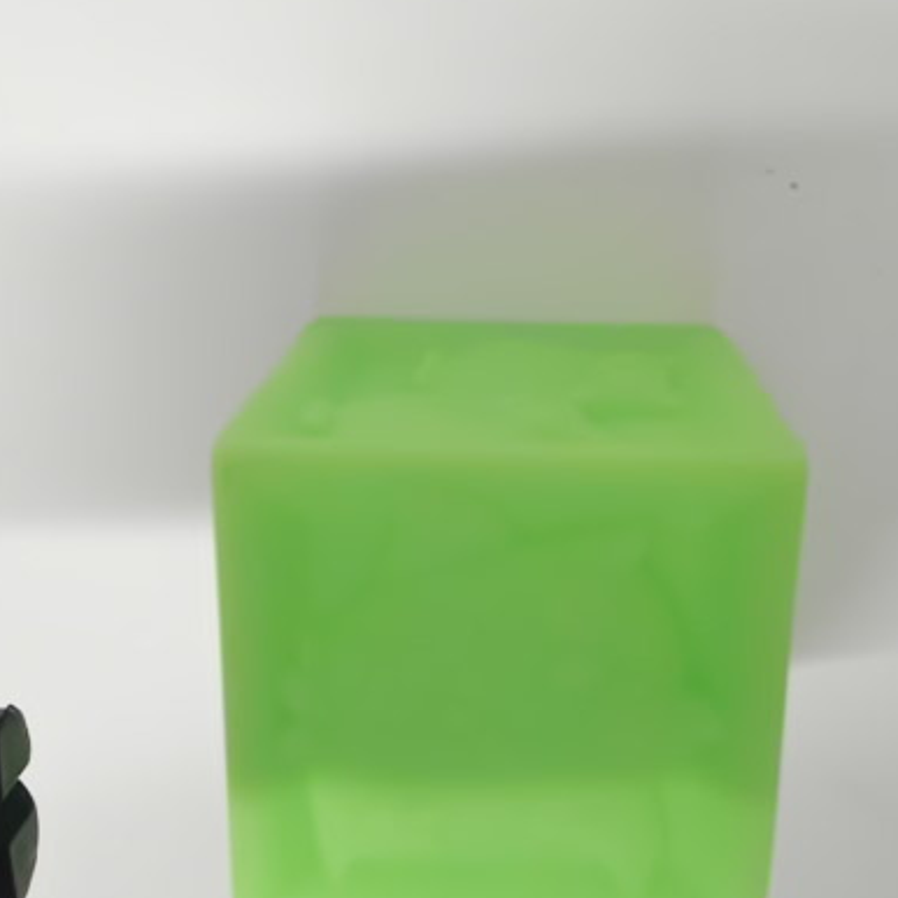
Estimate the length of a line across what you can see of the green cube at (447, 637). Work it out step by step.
Real size ≈ 5.3 cm
Edges: (223, 633), (788, 645)
Apparent size = √((788 − 223)² + (645 − 633)²) = 565 px
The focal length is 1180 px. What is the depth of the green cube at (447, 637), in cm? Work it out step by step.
Distance from the camera = focal length × real size ÷ apparent size = 1180 × 5.3 ÷ 565 = 11.1 cm
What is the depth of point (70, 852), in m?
0.179
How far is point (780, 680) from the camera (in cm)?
11.4
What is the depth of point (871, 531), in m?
0.164
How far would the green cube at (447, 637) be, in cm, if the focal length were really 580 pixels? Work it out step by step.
Distance from the camera = focal length × real size ÷ apparent size = 580 × 5.3 ÷ 565 = 5.4 cm
